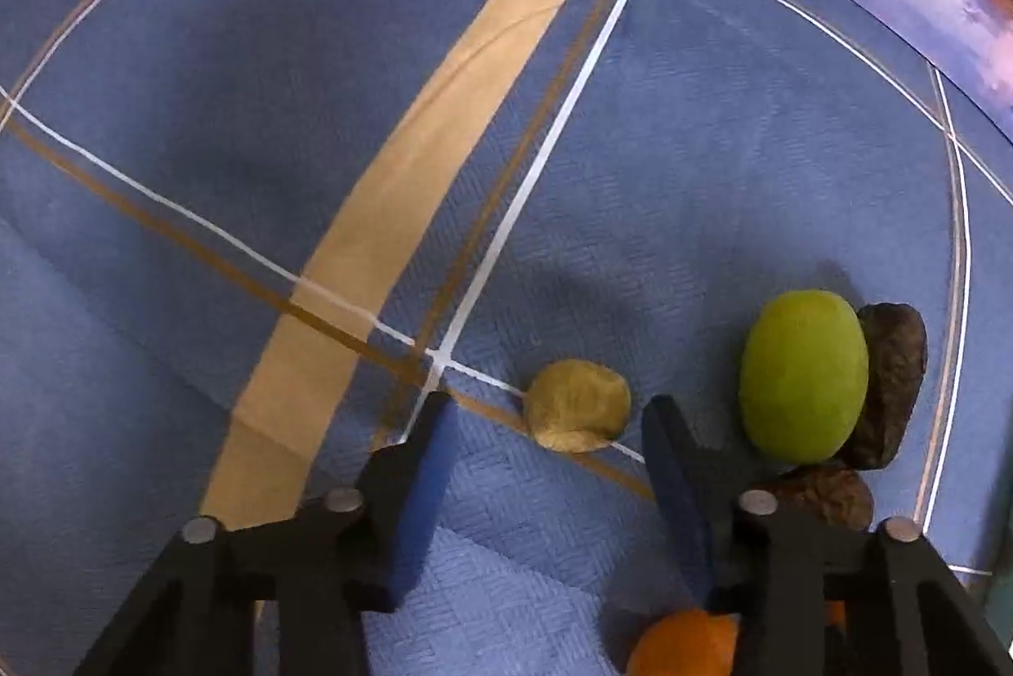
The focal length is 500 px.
<question>Which has the narrower real-world width, the small greenish round fruit at pixel (806, 348) or the small brownish-yellow fruit at pixel (575, 404)?</question>
<answer>small brownish-yellow fruit</answer>
<question>Which way must the small greenish round fruit at pixel (806, 348) move to reach the small brownish-yellow fruit at pixel (575, 404), left or right?</question>
<answer>left</answer>
